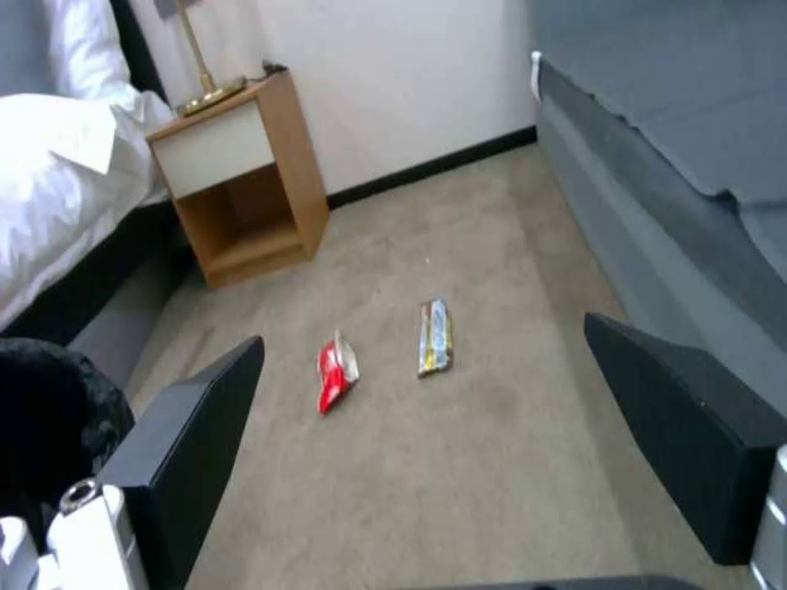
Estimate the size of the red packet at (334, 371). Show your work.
Physical span ≈ 8.7 cm
Endpoints: (319, 371), (358, 371)
Span in the image = 358 − 319 = 39 px
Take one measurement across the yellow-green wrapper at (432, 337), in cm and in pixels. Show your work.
Physical span ≈ 7.1 cm
Endpoints: (420, 337), (452, 338)
Span in the image = √((452 − 420)² + (338 − 337)²) = 32 px
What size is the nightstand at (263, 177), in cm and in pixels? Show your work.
Physical span ≈ 48.6 cm
Endpoints: (177, 212), (314, 157)
Span in the image = √((314 − 177)² + (212 − 157)²) = 148 px
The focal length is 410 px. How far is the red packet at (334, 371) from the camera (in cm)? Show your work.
Depth = focal length × physical span ÷ span in the image = 410 × 8.7 ÷ 39 = 91.5 cm
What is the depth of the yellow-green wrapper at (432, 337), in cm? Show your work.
Depth = focal length × physical span ÷ span in the image = 410 × 7.1 ÷ 32 = 91.0 cm
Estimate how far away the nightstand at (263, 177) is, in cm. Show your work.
Depth = focal length × physical span ÷ span in the image = 410 × 48.6 ÷ 148 = 134.6 cm
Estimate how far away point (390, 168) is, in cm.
156.2
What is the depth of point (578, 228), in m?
1.015
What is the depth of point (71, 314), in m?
1.012
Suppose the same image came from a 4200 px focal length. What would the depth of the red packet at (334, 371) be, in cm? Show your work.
Depth = focal length × physical span ÷ span in the image = 4200 × 8.7 ÷ 39 = 936.9 cm
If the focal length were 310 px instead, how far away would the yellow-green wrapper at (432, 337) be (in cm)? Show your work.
Depth = focal length × physical span ÷ span in the image = 310 × 7.1 ÷ 32 = 68.8 cm
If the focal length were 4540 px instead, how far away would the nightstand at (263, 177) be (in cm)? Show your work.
Depth = focal length × physical span ÷ span in the image = 4540 × 48.6 ÷ 148 = 1490.8 cm
